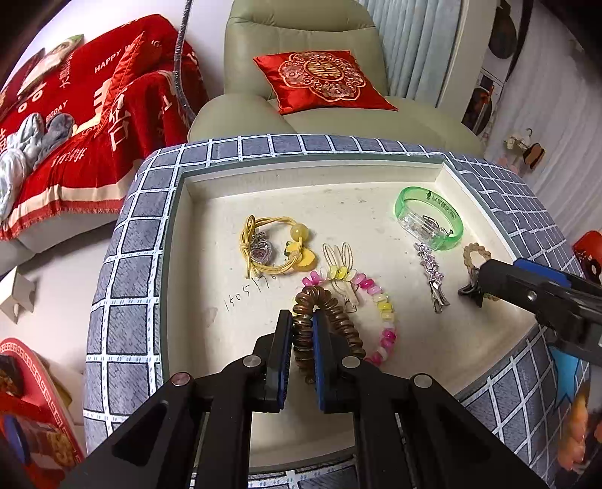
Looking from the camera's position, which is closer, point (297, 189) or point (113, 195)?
point (297, 189)

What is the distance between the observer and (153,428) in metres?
0.045

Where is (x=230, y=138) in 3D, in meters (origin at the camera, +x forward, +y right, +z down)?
(0.271, -0.099, -0.160)

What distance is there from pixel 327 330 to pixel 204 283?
94 millimetres

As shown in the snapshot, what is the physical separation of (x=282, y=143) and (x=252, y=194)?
11.3cm

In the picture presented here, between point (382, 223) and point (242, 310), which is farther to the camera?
point (382, 223)

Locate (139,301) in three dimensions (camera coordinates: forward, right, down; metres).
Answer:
(0.137, -0.120, 0.032)

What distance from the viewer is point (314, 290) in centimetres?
13.1

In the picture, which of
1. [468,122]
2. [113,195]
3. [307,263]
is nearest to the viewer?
[307,263]

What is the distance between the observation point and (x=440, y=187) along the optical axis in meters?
0.246

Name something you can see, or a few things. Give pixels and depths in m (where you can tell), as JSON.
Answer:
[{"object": "heart charm", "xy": [261, 254], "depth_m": 0.160}, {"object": "red cushion", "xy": [320, 78], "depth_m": 0.599}, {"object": "pink bead bracelet", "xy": [380, 301]}, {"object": "green armchair", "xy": [301, 29]}, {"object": "brown spiral hair tie", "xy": [320, 296]}, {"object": "red blanket", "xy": [94, 112]}]

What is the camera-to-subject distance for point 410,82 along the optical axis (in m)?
0.818

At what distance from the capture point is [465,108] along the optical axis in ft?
2.881

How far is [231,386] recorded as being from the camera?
0.064 m

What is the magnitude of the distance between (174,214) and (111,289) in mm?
80

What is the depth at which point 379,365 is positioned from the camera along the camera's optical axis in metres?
0.123

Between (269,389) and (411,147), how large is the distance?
367mm

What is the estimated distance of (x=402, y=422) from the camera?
0.203ft
